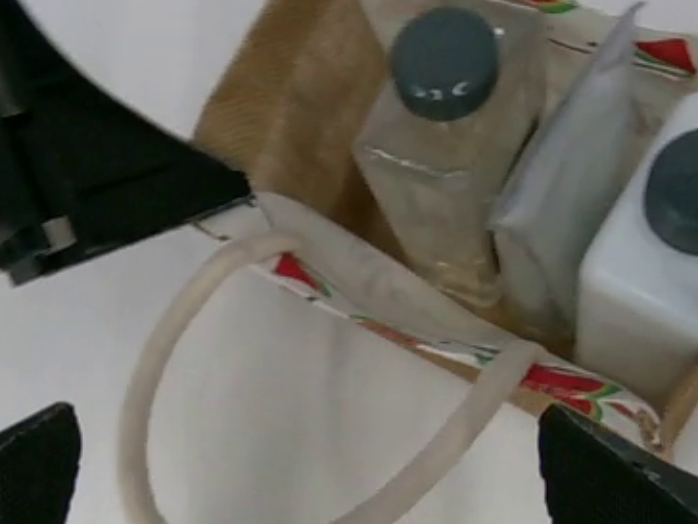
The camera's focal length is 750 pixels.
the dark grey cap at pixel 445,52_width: 0.035 m
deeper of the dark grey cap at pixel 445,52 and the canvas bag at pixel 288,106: The canvas bag
